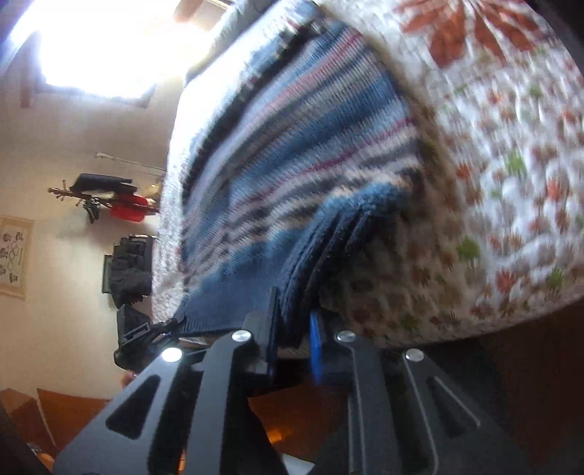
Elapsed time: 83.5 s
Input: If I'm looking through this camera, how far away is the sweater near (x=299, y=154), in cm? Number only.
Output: 20.5
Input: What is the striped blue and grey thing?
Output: A long-sleeved top, like a sweater.
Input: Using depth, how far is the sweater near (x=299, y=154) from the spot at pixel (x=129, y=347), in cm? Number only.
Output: 40.5
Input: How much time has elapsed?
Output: 83.5 seconds
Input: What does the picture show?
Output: A fisheye view of a striped long-sleeved garment laid out on a floral-patterned bed, with dark gripper parts at the bottom and a wooden floor below.
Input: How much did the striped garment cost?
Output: The photo can't tell me that.
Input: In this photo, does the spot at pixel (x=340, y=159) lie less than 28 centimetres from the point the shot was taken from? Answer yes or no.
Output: Yes
